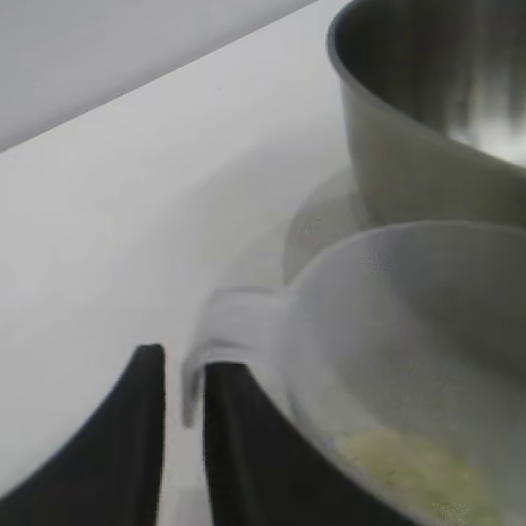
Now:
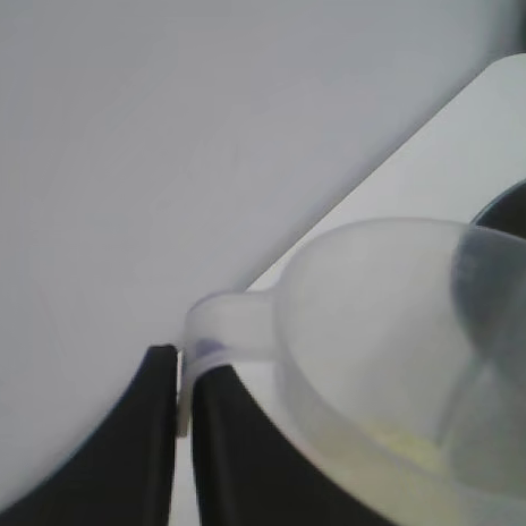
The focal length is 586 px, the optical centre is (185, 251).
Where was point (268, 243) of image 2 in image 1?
[141, 62]
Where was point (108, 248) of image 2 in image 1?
out of view
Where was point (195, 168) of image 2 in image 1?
out of view
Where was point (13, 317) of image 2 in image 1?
out of view
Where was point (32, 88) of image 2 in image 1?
out of view
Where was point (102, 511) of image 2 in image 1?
on the gripper
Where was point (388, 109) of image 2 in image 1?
out of view
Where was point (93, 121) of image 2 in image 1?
out of view
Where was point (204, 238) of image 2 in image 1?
[66, 24]
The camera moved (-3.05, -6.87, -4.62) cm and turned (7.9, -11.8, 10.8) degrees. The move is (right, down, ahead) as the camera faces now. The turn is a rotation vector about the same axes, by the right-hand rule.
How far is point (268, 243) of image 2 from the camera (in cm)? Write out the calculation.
In image 1: (141, 62)
Lens distortion: small
Corrected for the turn = (141, 62) rotated by (-7.9, 11.8, -10.8) degrees = (235, 148)
Shift in y = 148 - 243 = -95 px
Pixels from centre = 148 - 251 = -103 px
Depth = (focal length * move down - pixels from centre * move ahead) / shift = (586 * (-6.87) - (-103) * (-4.62)) / (-95) = (-4025.82 - 475.86) / (-95) = -4501.68 / (-95) = 47.4 cm
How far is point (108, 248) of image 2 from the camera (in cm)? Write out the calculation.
In image 1: out of view, so can't triangulate
Estimated depth ≈ 37.9 cm
